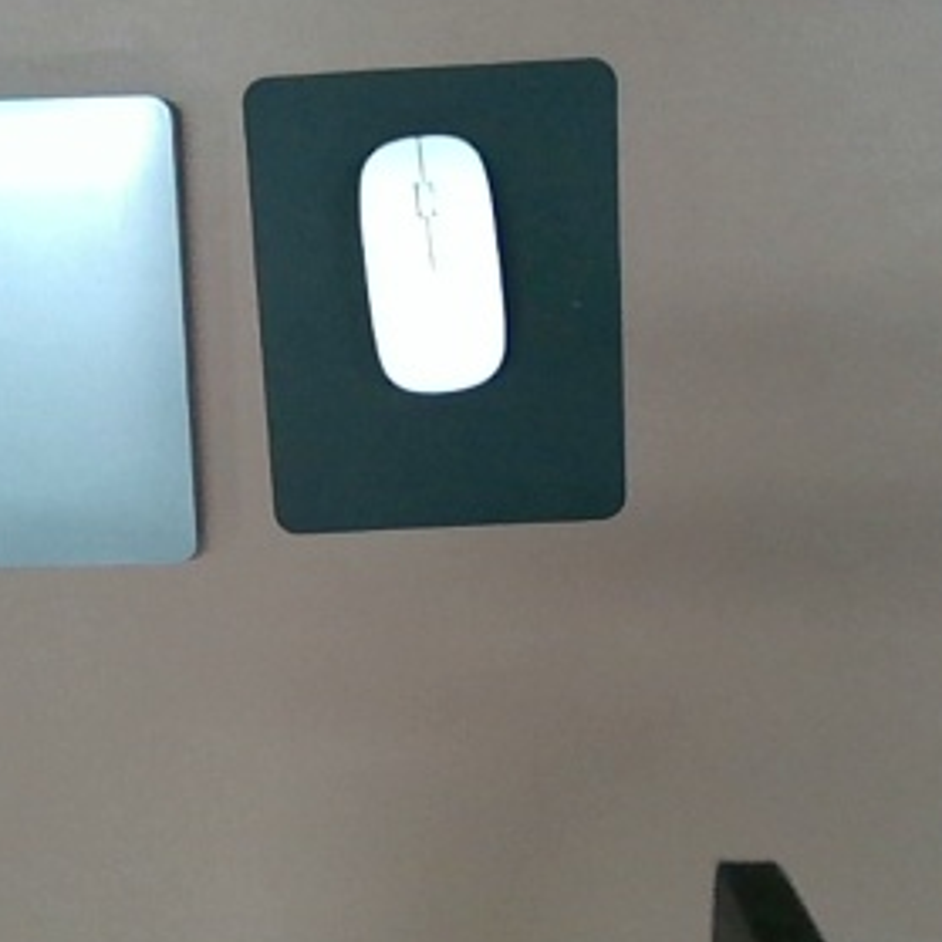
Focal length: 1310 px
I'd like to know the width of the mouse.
around 58 millimeters
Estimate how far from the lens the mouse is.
around 562 millimeters
